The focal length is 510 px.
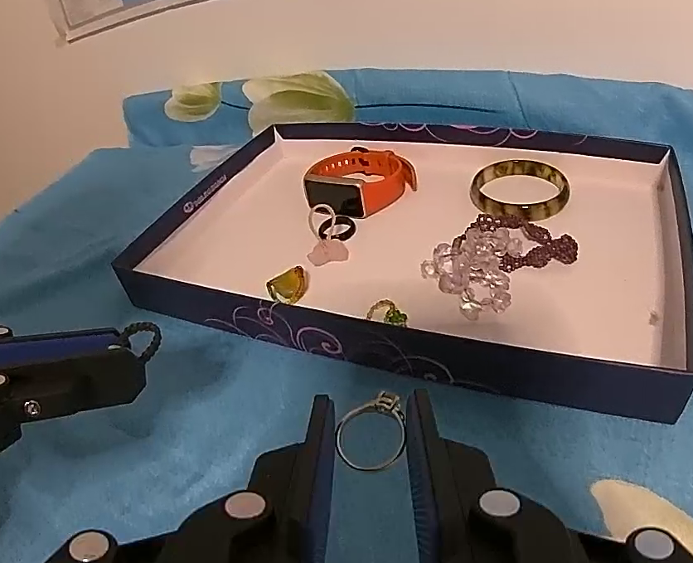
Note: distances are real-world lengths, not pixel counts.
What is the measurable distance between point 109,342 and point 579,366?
0.164 metres

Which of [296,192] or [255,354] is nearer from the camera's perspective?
[255,354]

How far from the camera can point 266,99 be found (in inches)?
18.37

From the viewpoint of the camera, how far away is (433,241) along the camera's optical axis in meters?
0.279

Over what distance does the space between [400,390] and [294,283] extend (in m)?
0.087

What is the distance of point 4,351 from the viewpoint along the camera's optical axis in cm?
14.2

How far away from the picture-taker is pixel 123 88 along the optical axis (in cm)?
58.1

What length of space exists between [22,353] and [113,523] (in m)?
0.084

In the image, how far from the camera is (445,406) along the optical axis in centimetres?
19.6

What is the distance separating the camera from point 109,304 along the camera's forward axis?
0.975 feet

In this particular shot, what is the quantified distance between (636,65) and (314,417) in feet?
1.172

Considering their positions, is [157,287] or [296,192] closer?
[157,287]

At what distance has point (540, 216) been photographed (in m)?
0.274

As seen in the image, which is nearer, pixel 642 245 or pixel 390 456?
pixel 390 456

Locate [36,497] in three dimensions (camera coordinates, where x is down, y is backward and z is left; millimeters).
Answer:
(100, -191, 146)

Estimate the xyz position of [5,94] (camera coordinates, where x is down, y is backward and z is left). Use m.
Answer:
(-0.340, -0.730, 0.625)

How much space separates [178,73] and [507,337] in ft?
1.581

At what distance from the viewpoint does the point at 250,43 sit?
0.459m

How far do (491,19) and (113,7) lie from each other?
442mm

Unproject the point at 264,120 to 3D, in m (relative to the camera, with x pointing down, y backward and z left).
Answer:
(-0.157, -0.476, 0.080)

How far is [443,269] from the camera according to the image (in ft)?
0.842

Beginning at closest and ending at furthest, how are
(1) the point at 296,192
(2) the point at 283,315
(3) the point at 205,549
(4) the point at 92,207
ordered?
(3) the point at 205,549, (2) the point at 283,315, (1) the point at 296,192, (4) the point at 92,207

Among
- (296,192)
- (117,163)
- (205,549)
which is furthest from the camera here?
(117,163)
